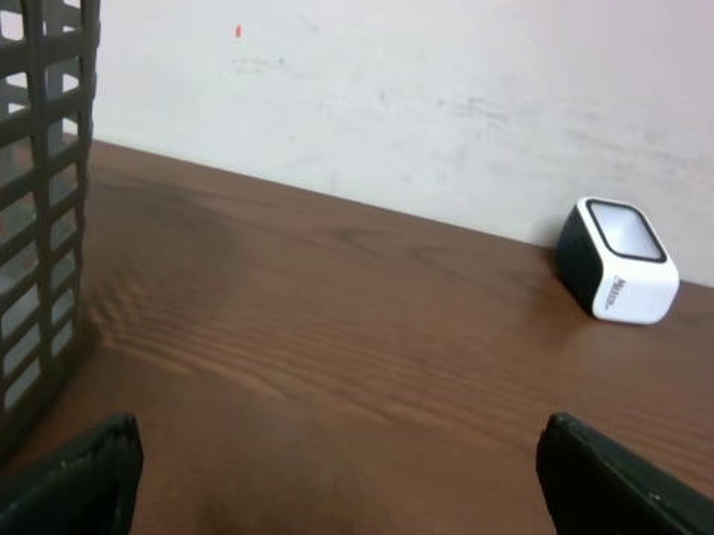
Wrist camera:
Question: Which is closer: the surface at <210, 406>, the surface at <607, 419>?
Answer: The surface at <210, 406>.

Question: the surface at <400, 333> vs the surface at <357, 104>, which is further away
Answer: The surface at <357, 104>.

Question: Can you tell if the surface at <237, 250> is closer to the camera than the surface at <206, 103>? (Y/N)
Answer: Y.

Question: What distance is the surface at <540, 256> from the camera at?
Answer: 60.3 centimetres.

